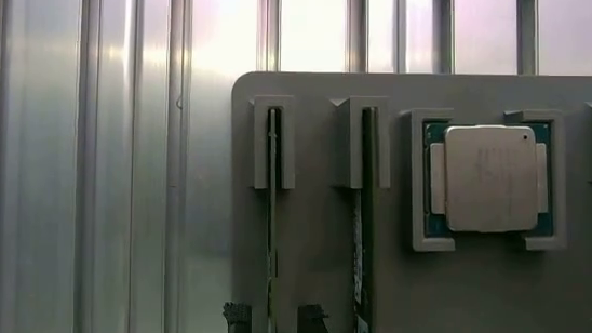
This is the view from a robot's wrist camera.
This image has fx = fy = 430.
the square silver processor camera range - 171 millimetres.
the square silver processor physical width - 38 millimetres.
